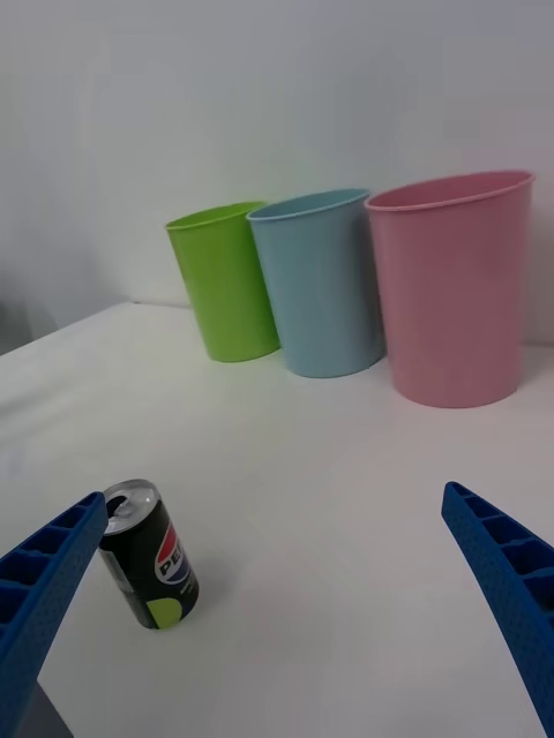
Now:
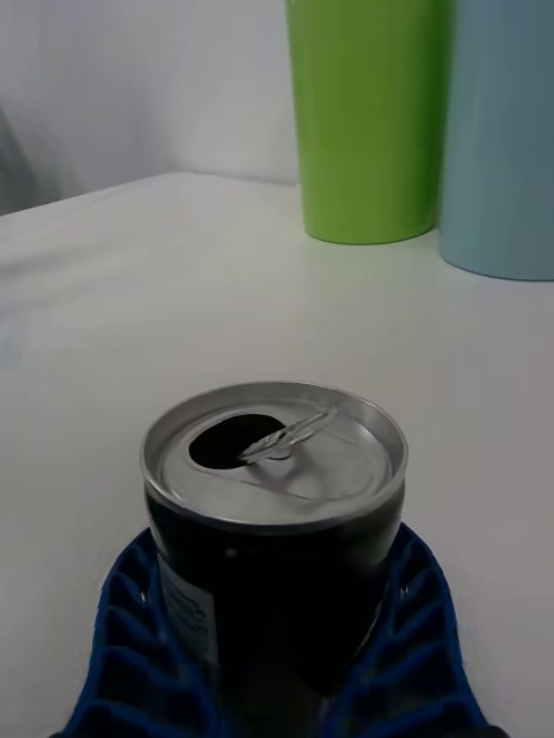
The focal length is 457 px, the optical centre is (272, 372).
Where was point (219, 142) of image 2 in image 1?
[151, 281]
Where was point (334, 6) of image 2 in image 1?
[191, 236]
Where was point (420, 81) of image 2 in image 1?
[252, 266]
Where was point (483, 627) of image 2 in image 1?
[240, 559]
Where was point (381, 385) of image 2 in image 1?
[227, 458]
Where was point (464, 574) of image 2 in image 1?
[240, 541]
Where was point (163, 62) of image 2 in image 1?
[102, 229]
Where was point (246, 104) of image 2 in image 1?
[165, 257]
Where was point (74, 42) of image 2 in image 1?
[33, 213]
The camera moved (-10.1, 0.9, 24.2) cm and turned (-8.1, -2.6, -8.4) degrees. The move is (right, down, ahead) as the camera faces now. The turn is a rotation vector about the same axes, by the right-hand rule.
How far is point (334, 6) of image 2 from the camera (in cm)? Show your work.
Match in image 1: (191, 236)
Lens distortion: too large to triangulate
Depth ≈ 37.0 cm
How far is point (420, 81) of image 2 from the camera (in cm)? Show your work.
Match in image 1: (252, 266)
Lens distortion: too large to triangulate
Depth ≈ 39.7 cm
